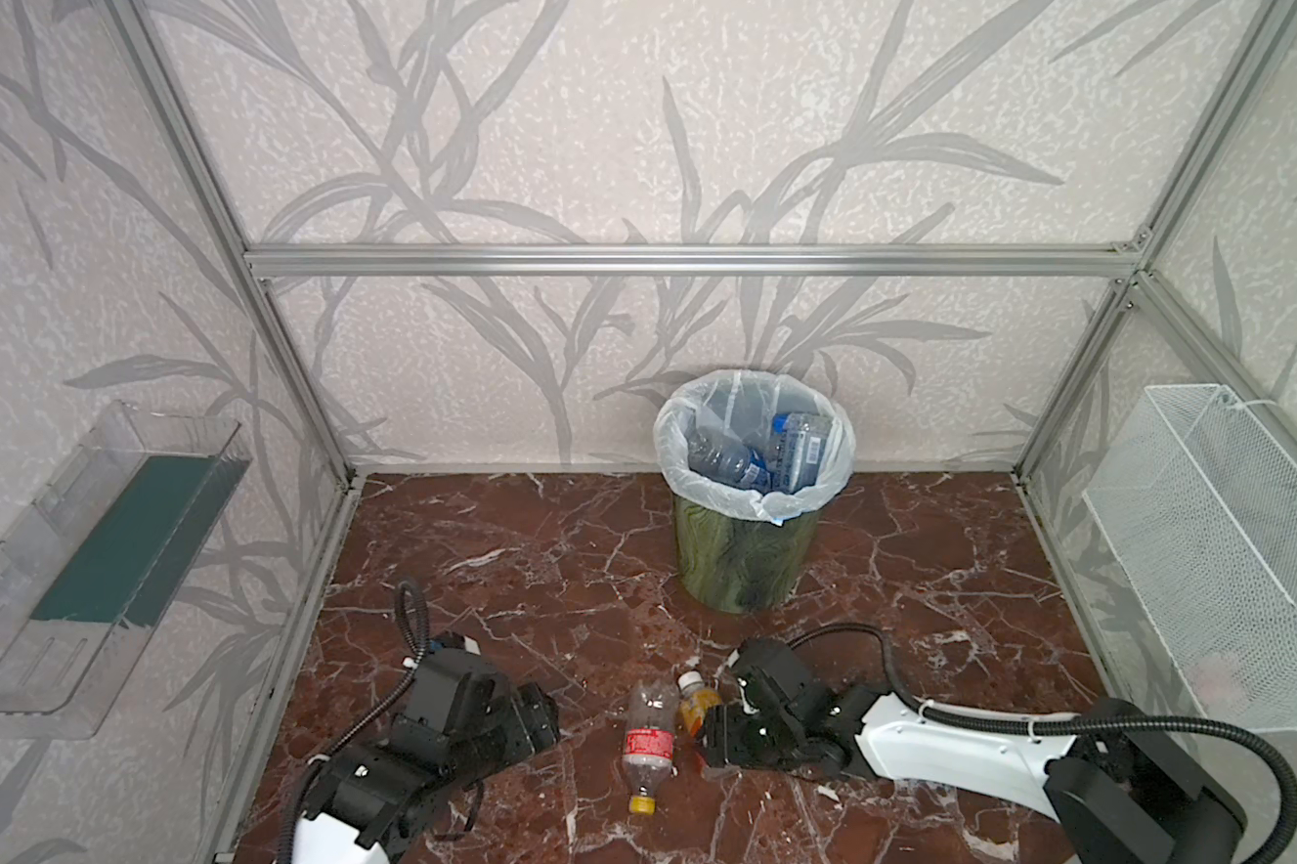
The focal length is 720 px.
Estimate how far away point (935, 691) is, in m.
0.97
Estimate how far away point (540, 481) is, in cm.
123.5
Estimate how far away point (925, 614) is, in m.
1.07
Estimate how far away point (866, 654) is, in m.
1.01
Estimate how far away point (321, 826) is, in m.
0.51
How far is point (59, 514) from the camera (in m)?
0.69
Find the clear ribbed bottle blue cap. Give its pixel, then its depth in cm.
(803, 437), 91.3 cm
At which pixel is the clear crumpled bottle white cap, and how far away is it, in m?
(713, 451), 0.978 m
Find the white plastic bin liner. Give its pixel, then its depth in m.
(752, 395), 0.988 m
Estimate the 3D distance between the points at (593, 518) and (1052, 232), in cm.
77.0
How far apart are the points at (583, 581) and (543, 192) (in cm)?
54.1
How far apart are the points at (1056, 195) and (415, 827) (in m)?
1.04
